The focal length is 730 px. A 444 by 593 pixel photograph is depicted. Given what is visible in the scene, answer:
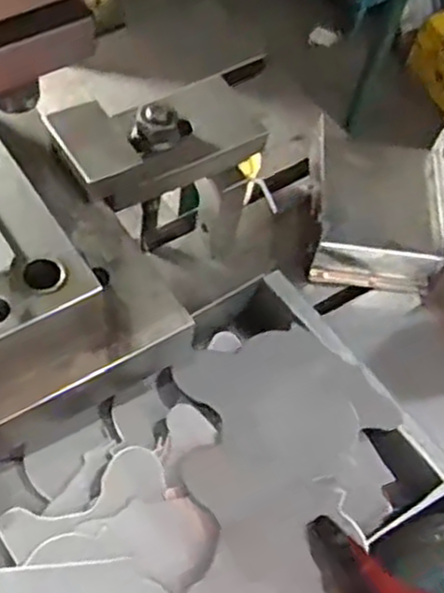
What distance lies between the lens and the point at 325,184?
74.2cm

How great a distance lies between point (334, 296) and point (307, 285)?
34mm

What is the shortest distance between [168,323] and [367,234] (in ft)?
0.984

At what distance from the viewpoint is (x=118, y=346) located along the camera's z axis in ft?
1.696

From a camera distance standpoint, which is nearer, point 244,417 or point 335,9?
point 244,417

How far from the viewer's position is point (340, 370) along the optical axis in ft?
2.042

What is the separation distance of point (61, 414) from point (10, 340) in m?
0.110

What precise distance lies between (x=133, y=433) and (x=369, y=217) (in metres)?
0.329

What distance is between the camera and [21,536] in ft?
1.710

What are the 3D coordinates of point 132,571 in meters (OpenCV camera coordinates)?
(-0.068, 0.207, 0.527)

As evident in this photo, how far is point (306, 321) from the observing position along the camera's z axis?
66.2 cm

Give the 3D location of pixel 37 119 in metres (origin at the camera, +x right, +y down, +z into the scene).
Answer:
(-0.152, -0.143, 0.605)

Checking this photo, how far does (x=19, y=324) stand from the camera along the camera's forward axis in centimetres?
46.5

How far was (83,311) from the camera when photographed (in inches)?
20.30

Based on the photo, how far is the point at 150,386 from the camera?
2.007 ft

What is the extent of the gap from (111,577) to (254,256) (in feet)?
1.128

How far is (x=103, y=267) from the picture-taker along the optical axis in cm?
55.4

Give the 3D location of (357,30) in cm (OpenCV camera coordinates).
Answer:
(42.4, -83.9, 249.3)
